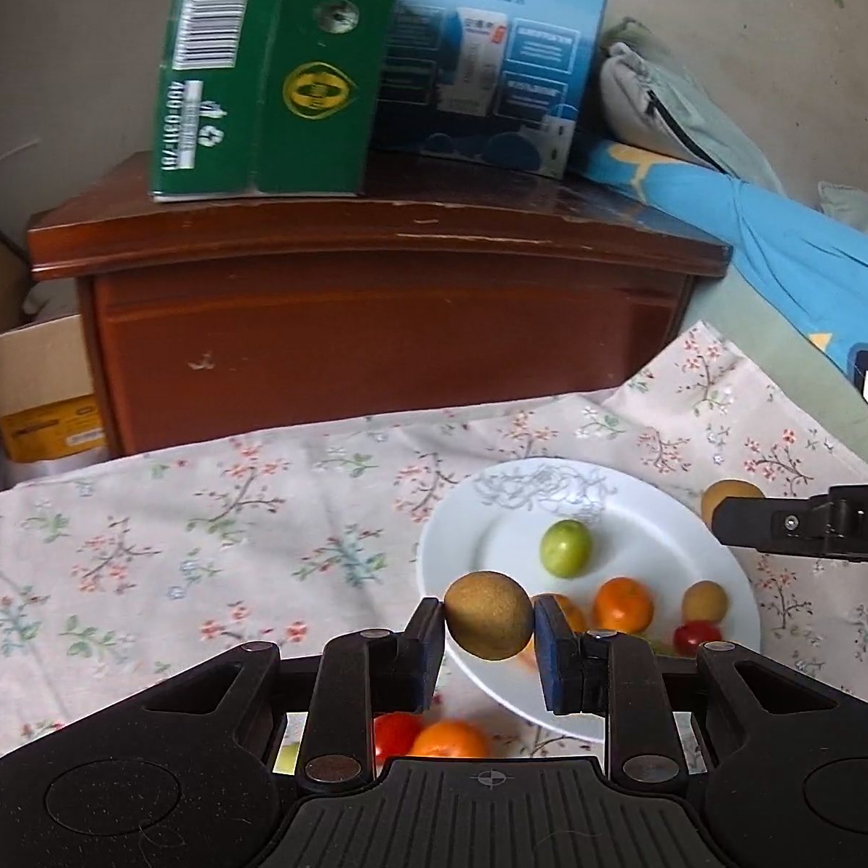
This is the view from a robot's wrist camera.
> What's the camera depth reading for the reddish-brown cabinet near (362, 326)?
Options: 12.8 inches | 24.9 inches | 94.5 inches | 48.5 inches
12.8 inches
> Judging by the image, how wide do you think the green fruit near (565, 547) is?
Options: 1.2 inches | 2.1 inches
1.2 inches
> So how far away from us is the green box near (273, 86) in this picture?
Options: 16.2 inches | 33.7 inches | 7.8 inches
7.8 inches
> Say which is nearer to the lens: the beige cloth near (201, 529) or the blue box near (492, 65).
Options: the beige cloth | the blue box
the beige cloth
